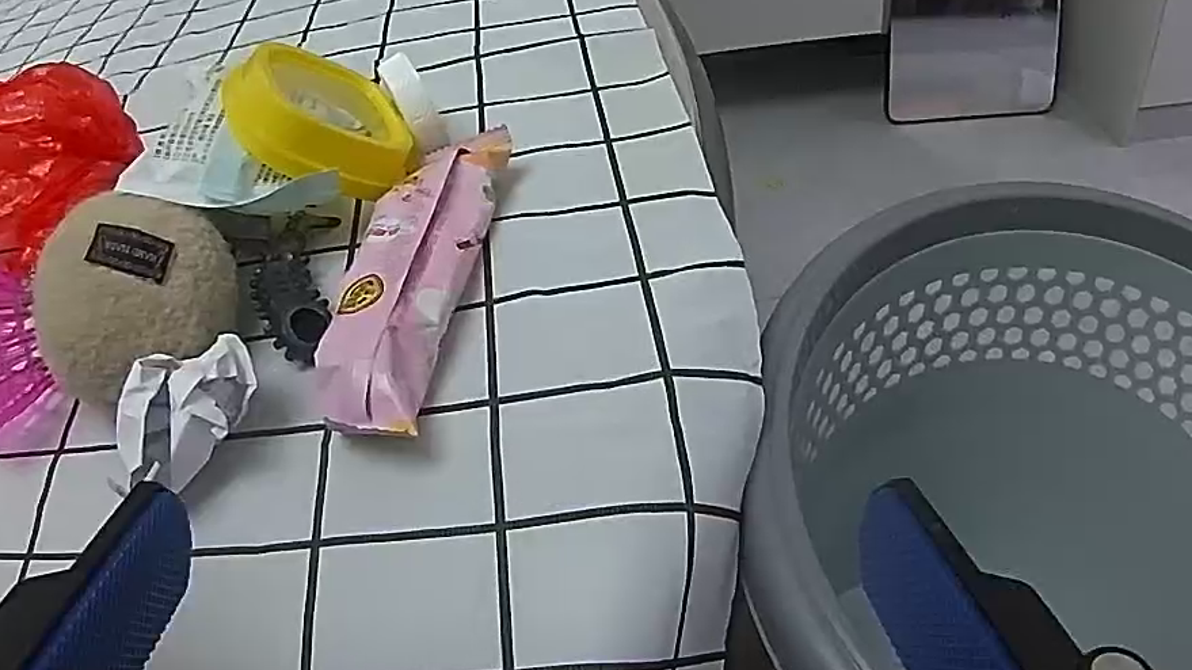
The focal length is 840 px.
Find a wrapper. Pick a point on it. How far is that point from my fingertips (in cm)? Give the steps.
Where the fingertips would meet: pixel (532, 508), depth: about 12.9 cm
Wrapper: pixel (414, 290), depth: about 23.2 cm
Ahead = object depth - fingertip depth = 23.2 - 12.9 = 10.3 cm
Right of the fingertips: about -3.2 cm
Down from the fingertips: about -3.3 cm
Total distance = sqrt(ahead^2 + right^2 + down^2) = sqrt(10.3^2 + (-3.2)^2 + (-3.3)^2) = 11.3 cm
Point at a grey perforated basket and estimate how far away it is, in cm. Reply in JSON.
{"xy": [1133, 412], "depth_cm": 30.6}
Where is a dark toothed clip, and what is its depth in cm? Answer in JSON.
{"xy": [292, 304], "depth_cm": 24.2}
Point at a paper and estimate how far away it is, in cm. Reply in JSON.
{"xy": [190, 399], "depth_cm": 19.8}
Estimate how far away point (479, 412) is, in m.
0.219
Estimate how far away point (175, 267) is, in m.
0.228
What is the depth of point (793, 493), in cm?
21.2
